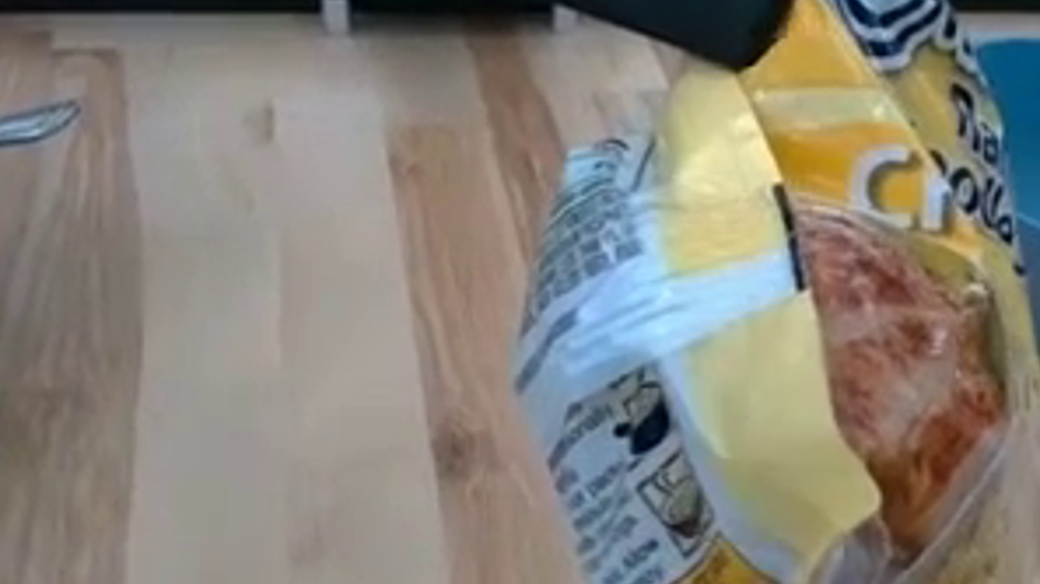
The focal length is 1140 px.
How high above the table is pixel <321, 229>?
0.0 cm
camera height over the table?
27.1 cm
